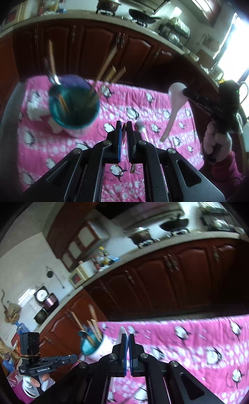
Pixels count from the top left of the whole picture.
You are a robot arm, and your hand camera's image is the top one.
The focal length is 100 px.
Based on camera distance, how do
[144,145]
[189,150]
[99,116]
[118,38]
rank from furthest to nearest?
[118,38] > [189,150] > [99,116] > [144,145]

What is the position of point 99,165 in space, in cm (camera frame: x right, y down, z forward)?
(-1.6, 4.2, 5.2)

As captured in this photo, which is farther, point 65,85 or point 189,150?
point 189,150

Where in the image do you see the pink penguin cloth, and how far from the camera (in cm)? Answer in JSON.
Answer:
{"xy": [155, 99], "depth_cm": 43.2}

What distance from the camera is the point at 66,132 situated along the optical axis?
24.0cm

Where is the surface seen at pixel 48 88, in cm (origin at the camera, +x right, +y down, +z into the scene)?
(-26.9, -4.6, 26.3)

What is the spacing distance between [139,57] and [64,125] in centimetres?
96.5

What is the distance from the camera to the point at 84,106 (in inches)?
9.10

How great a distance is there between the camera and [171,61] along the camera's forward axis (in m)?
1.018

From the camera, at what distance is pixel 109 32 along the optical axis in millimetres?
656

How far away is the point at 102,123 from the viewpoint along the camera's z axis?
0.314 m

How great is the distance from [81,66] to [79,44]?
24.1cm

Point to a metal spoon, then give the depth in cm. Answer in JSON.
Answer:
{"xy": [141, 127], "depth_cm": 34.9}

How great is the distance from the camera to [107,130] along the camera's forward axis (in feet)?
0.996

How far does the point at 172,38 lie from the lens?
1051mm

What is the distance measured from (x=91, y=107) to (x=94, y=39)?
73.9 cm

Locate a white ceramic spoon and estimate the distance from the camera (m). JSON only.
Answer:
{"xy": [176, 99], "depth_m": 0.194}

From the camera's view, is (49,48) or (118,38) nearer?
(49,48)

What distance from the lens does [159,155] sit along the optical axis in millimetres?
69

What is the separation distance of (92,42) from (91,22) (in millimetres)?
197

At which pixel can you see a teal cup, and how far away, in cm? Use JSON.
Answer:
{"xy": [74, 107], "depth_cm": 22.9}
